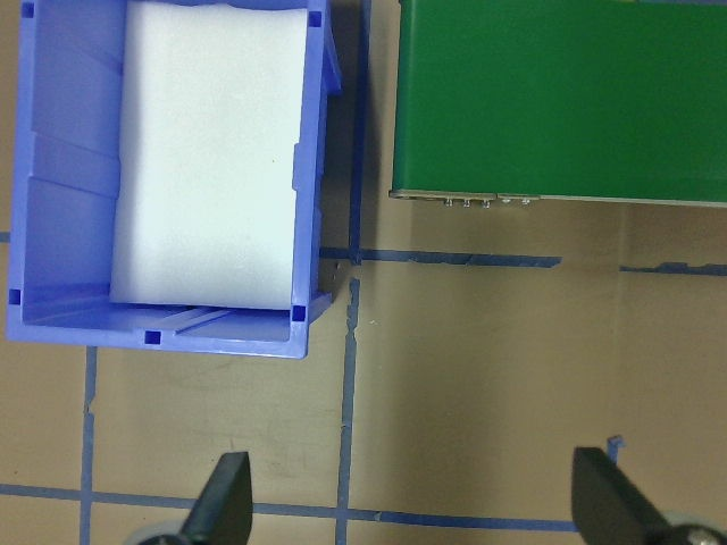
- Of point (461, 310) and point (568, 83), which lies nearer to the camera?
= point (568, 83)
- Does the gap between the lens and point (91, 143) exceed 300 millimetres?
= Yes.
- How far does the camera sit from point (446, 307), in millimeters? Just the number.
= 474
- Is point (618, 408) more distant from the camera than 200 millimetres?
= Yes.
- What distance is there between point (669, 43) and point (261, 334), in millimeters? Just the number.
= 370
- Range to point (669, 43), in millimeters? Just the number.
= 393
